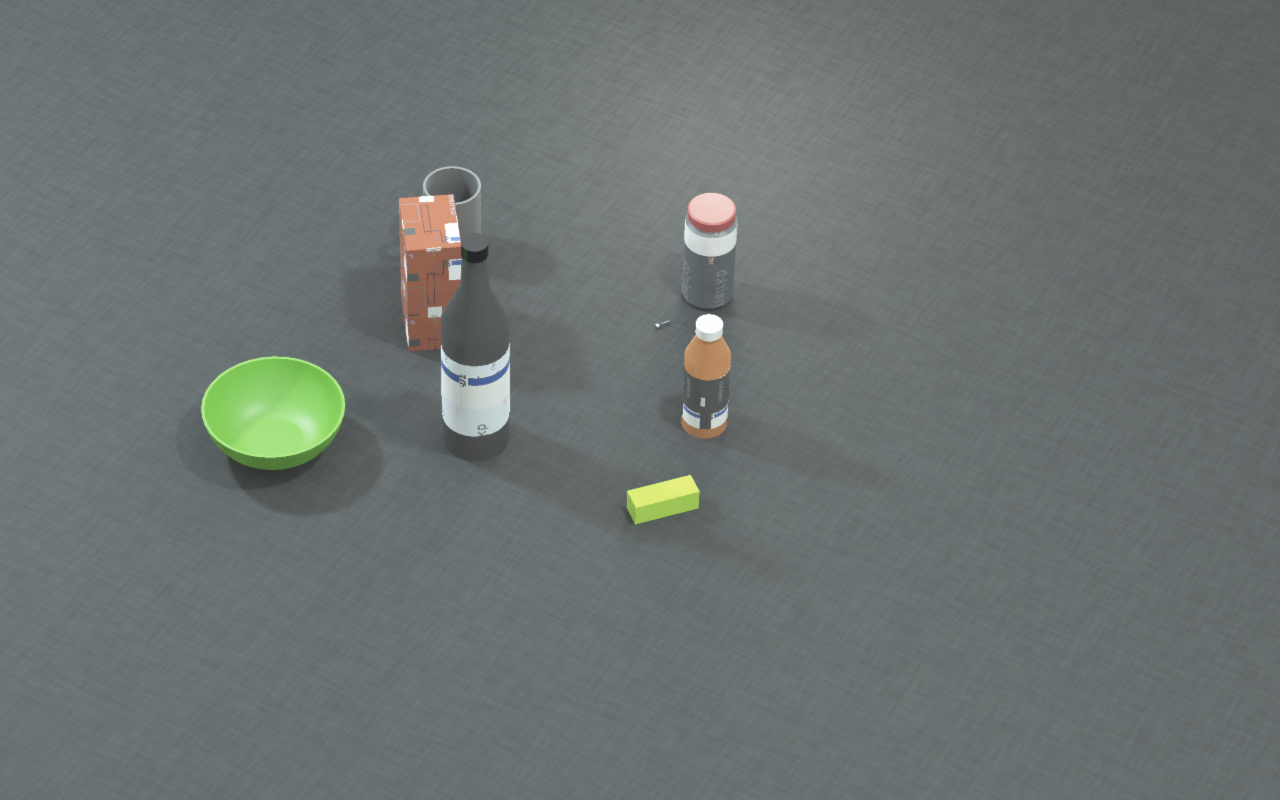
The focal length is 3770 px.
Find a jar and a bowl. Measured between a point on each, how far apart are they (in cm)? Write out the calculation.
Jar: pixel (709, 251), depth: about 439.4 cm
Bowl: pixel (273, 412), depth: about 431.7 cm
Difference in the image plane: about 53.4 cm
Depth difference = 439.4 - 431.7 = 7.7 cm
Total distance = sqrt(difference in the image plane^2 + depth difference^2) = sqrt(53.4^2 + 7.7^2) = 54.0 cm
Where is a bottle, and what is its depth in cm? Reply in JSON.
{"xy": [706, 380], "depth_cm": 424.8}
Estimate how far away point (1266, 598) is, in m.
4.160
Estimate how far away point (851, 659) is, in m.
4.080
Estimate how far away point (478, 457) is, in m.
4.274
